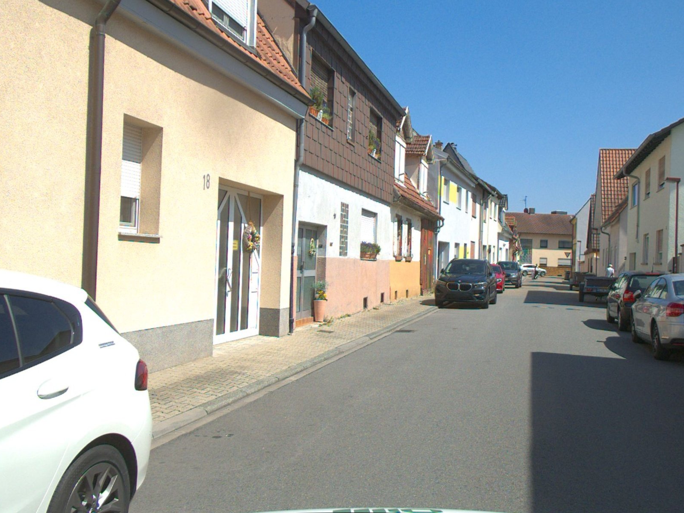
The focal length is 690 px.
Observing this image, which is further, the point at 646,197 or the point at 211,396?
the point at 646,197

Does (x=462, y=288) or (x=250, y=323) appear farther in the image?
(x=462, y=288)

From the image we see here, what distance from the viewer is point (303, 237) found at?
1463 cm

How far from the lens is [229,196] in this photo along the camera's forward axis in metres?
11.3

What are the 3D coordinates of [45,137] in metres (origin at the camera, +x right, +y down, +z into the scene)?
(-2.77, -1.06, 6.48)

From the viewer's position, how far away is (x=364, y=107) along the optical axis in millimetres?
18099

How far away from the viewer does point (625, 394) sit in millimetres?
8282

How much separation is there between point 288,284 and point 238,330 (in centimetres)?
152

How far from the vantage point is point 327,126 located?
49.1 feet

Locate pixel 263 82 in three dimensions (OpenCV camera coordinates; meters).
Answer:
(-1.24, -2.62, 10.91)

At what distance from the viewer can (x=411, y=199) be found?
959 inches

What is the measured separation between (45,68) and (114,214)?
5.62 feet

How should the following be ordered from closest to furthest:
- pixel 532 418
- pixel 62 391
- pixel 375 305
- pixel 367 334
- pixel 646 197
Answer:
1. pixel 62 391
2. pixel 532 418
3. pixel 367 334
4. pixel 375 305
5. pixel 646 197

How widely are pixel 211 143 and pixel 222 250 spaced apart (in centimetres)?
211

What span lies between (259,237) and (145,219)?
3.75 meters

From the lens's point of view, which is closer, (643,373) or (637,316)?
(643,373)

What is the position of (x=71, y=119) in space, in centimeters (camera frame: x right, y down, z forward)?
(-266, -129, 681)

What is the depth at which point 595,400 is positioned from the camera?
25.5 ft

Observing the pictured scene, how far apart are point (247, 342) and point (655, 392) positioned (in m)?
6.25

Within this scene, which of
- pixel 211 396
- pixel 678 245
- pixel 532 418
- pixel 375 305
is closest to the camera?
pixel 532 418

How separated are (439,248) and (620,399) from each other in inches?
1069

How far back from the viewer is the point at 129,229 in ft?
27.8

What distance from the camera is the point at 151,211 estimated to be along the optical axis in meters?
8.57
